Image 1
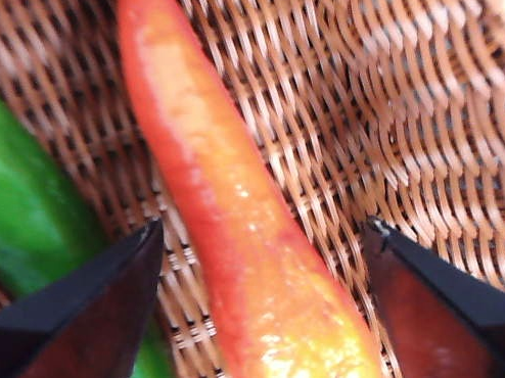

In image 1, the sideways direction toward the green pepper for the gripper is left.
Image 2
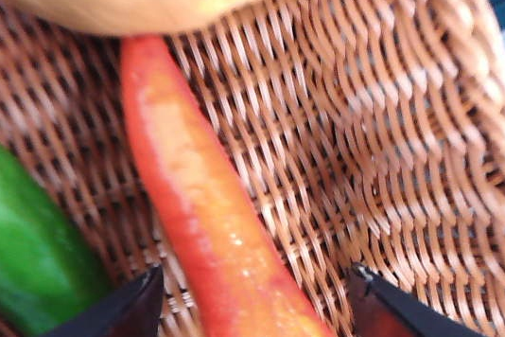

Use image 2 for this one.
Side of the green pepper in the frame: left.
